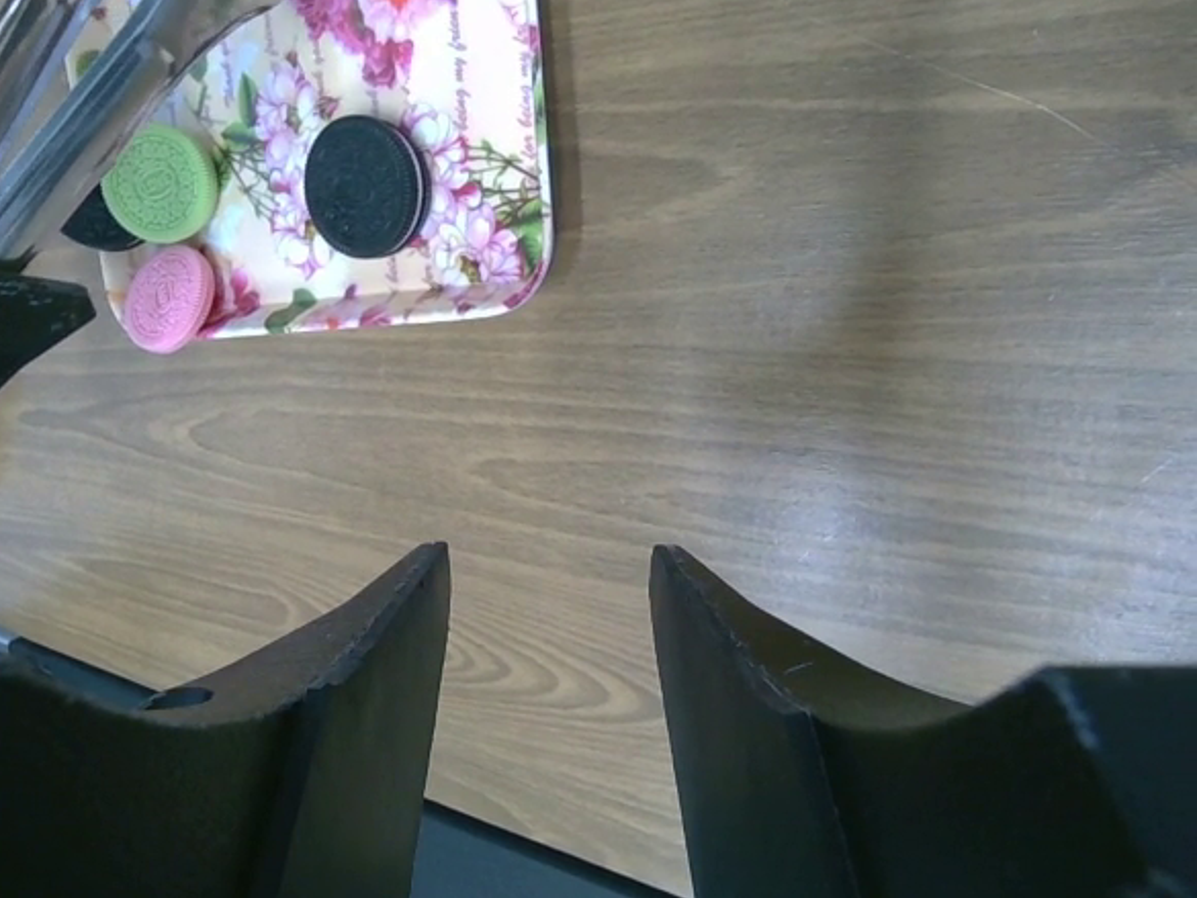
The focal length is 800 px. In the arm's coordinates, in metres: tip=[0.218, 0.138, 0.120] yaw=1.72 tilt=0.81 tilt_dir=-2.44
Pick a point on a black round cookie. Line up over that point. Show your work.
Black round cookie: pixel (367, 176)
Going straight down, the gripper lands at: (721, 423)
Error right in the image: about -0.116 m
Error up in the image: about 0.075 m
Image right, in the arm's axes = (cos(yaw), sin(yaw)) = (cos(1.72), sin(1.72)) = (-0.149, 0.989)
Image up, in the arm's axes = (-sin(yaw), cos(yaw)) = (-0.989, -0.149)
Move = error right * image right + error up * image up = -0.116 * (-0.149, 0.989) + 0.075 * (-0.989, -0.149) = (-0.057, -0.126) m
New position = tip + move = (0.218, 0.138) + (-0.057, -0.126) = (0.161, 0.012) m
Length of the move = sqrt((-0.057)^2 + (-0.126)^2) = 0.138 m
Lined up before the move (within 0.02 m)? 0.138 >= 0.02, so no
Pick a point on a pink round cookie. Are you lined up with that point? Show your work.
Pink round cookie: pixel (170, 293)
Going straight down, the gripper lands at: (721, 423)
Error right in the image: about -0.217 m
Error up in the image: about 0.036 m
Image right, in the arm's axes = (cos(yaw), sin(yaw)) = (cos(1.72), sin(1.72)) = (-0.149, 0.989)
Image up, in the arm's axes = (-sin(yaw), cos(yaw)) = (-0.989, -0.149)
Move = error right * image right + error up * image up = -0.217 * (-0.149, 0.989) + 0.036 * (-0.989, -0.149) = (-0.003, -0.220) m
New position = tip + move = (0.218, 0.138) + (-0.003, -0.220) = (0.215, -0.082) m
Length of the move = sqrt((-0.003)^2 + (-0.220)^2) = 0.220 m
Lined up (within 0.02 m)? 0.220 >= 0.02, so no
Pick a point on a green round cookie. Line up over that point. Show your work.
Green round cookie: pixel (162, 185)
Going straight down, the gripper lands at: (721, 423)
Error right in the image: about -0.214 m
Error up in the image: about 0.077 m
Image right, in the arm's axes = (cos(yaw), sin(yaw)) = (cos(1.72), sin(1.72)) = (-0.149, 0.989)
Image up, in the arm's axes = (-sin(yaw), cos(yaw)) = (-0.989, -0.149)
Move = error right * image right + error up * image up = -0.214 * (-0.149, 0.989) + 0.077 * (-0.989, -0.149) = (-0.044, -0.223) m
New position = tip + move = (0.218, 0.138) + (-0.044, -0.223) = (0.174, -0.085) m
Length of the move = sqrt((-0.044)^2 + (-0.223)^2) = 0.227 m
Lined up before the move (within 0.02 m)? 0.227 >= 0.02, so no
